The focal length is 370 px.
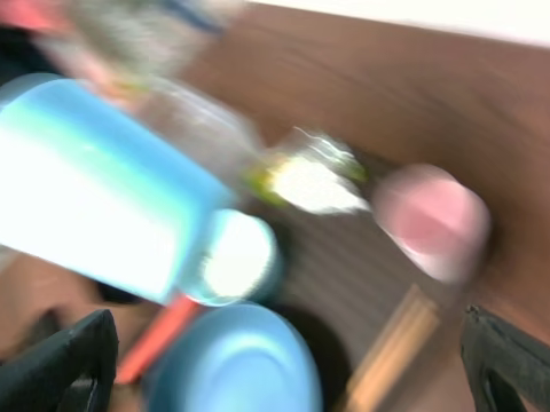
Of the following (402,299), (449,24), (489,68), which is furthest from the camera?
(449,24)

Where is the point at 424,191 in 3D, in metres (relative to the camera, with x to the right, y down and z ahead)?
(0.138, -0.013, 0.336)

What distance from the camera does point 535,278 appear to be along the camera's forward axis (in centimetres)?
32.5

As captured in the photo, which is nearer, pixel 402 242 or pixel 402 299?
pixel 402 242

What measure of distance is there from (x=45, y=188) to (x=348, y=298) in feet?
1.076

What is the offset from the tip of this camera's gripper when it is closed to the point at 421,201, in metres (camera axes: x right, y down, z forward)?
(0.130, -0.038, 0.239)

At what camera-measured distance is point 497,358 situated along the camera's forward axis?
2.97 inches

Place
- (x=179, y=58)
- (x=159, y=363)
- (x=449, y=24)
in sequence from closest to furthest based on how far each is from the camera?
(x=159, y=363)
(x=449, y=24)
(x=179, y=58)

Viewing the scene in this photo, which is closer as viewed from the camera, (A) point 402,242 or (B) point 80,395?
(B) point 80,395

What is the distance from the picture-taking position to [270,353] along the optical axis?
0.401 metres

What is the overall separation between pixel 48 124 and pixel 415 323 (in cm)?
33.7

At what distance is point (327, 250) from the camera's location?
0.442m

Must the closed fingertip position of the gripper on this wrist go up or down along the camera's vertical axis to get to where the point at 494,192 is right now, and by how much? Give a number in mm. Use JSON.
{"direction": "up", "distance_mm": 48}

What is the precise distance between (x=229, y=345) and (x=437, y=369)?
221 mm

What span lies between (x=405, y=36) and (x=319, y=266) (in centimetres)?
39.5

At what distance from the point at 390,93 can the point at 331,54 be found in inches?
6.42

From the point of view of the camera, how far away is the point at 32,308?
67.2 cm

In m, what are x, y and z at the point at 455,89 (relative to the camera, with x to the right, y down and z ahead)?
(0.236, -0.152, 0.473)

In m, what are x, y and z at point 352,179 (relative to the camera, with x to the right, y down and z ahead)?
(0.100, -0.035, 0.476)

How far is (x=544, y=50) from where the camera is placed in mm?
438

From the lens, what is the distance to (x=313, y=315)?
16.11 inches

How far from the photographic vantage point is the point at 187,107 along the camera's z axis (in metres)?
0.758

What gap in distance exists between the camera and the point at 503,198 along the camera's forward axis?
0.375m

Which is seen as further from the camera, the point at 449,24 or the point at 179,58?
the point at 179,58

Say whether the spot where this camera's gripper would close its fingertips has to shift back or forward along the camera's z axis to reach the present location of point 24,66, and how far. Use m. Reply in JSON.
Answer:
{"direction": "forward", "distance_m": 0.088}

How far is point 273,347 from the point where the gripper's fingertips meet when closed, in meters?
0.326

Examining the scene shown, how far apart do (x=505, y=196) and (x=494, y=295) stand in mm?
108
